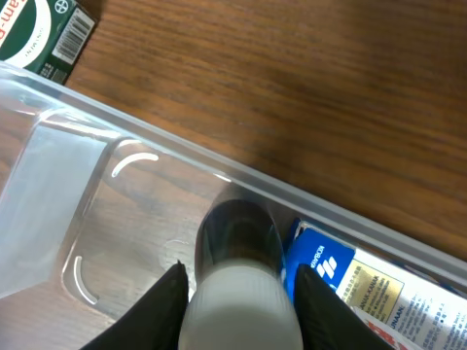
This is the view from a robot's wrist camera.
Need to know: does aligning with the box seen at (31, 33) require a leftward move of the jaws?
Yes.
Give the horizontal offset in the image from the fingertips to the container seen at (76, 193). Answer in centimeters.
Left by 10.5 cm.
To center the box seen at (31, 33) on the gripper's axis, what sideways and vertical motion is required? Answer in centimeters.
Left by 11.9 cm; up by 7.0 cm.
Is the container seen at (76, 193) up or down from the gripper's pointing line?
Down.
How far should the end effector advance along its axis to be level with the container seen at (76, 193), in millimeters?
103 mm.
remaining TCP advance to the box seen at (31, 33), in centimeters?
12.0 cm.
